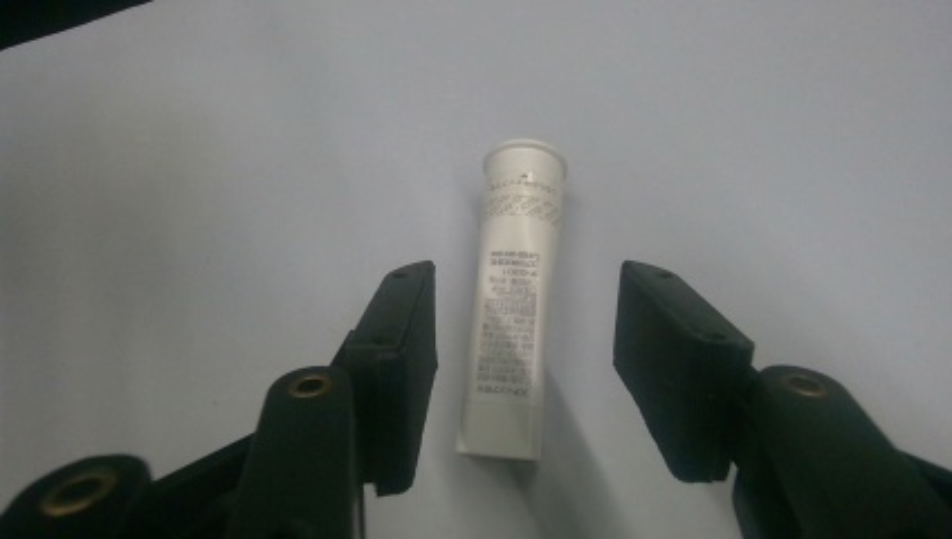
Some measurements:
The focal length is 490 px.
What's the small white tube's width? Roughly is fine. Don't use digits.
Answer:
Two centimetres
